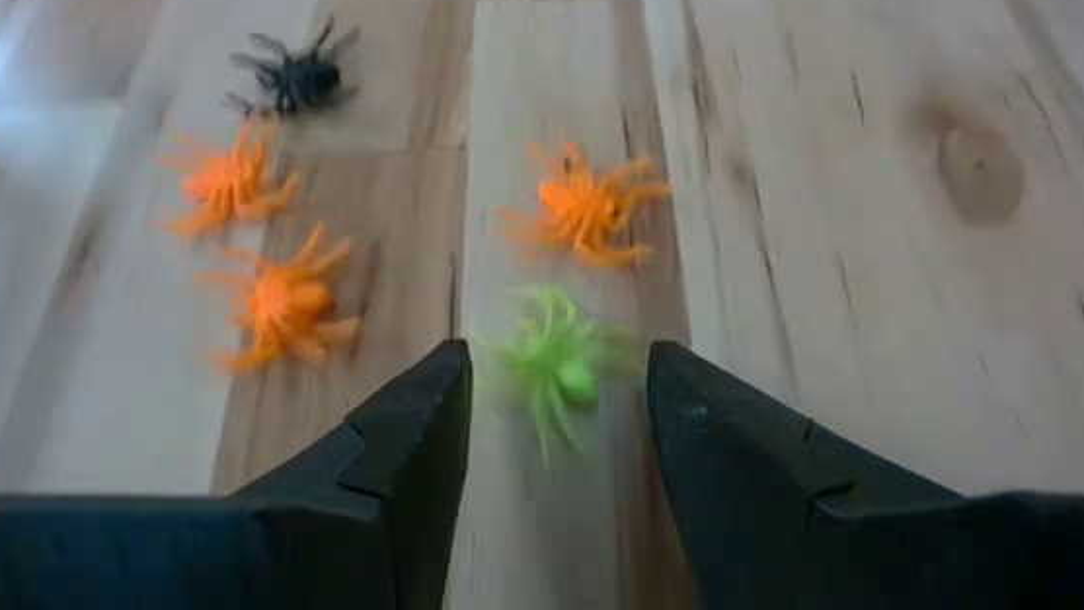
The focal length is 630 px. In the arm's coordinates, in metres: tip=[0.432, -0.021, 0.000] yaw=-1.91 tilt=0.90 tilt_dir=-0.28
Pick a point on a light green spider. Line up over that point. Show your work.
Light green spider: at (552, 361)
Where the gripper would land: (567, 388)
Gap right in the image ≈ -0.003 m
Gap up in the image ≈ 0.005 m
Image right, in the arm's axes = (cos(yaw), sin(yaw)) = (cos(-1.91), sin(-1.91)) = (-0.333, -0.943)
Image up, in the arm's axes = (-sin(yaw), cos(yaw)) = (0.943, -0.333)
Move = gap right × image right + gap up × image up = -0.003 × (-0.333, -0.943) + 0.005 × (0.943, -0.333) = (0.006, 0.001) m
Goal = tip + move = (0.432, -0.021) + (0.006, 0.001) = (0.438, -0.020) m
Distance to move = √(0.006² + 0.001²) = 0.006 m
Lined up before the move (within 0.02 m)? 0.006 < 0.02, so yes
